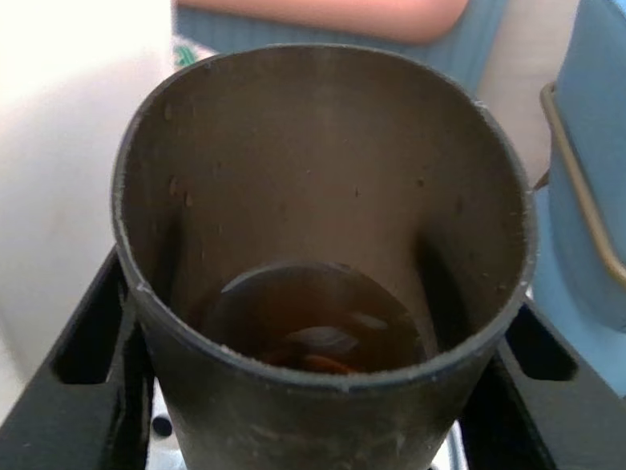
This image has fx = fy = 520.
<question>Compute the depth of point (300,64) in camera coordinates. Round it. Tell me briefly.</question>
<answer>10 cm or so.</answer>
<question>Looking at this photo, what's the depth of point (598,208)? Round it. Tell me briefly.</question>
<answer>Somewhere near 68 cm.</answer>
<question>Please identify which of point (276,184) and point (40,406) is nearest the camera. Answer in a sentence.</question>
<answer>That would be point (40,406).</answer>
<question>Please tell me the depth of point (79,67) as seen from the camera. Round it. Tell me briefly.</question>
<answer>Depth: 12 cm.</answer>
